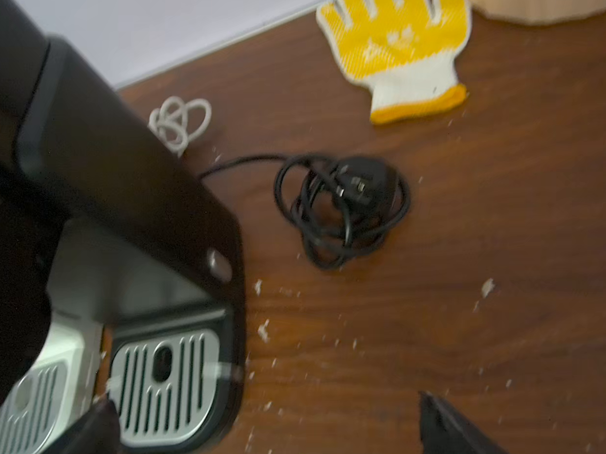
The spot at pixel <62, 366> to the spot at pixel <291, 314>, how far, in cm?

21.3 cm.

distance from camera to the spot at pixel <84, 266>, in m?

0.181 m.

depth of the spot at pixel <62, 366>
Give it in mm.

266 mm.

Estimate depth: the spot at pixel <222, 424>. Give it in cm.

22.6 cm.

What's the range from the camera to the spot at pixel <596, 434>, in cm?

19.0 cm.

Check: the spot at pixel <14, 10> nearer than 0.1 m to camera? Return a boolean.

False

